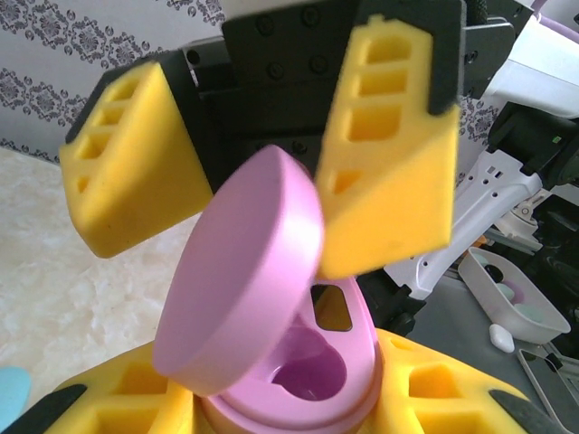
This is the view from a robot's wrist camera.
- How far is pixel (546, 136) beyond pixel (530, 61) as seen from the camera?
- About 4.4 inches
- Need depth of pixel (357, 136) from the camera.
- About 3.1 inches
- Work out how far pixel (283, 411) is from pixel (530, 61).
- About 12.1 inches
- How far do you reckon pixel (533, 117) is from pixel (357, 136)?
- About 16.0 inches
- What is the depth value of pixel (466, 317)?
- About 29.0 inches
